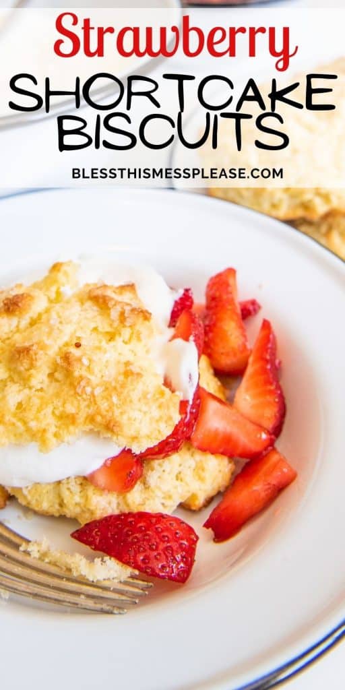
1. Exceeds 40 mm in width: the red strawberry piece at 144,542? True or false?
false
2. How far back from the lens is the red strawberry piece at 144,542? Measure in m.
0.317
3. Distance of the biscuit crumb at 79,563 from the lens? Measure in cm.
32.1
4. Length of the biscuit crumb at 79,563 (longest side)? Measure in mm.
35
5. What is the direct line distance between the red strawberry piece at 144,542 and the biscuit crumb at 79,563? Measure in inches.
0.8
